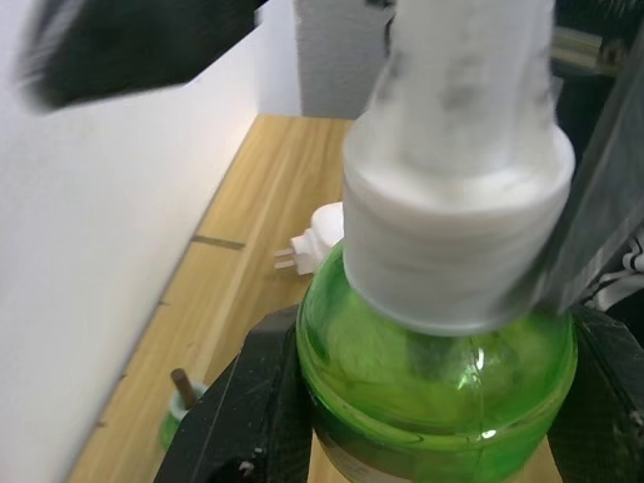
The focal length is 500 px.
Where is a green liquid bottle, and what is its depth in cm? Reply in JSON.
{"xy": [429, 422], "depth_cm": 6.1}
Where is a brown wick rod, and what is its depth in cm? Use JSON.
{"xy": [181, 383], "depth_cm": 22.8}
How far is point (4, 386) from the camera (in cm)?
23.1
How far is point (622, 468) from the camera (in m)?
0.062
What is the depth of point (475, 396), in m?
0.061
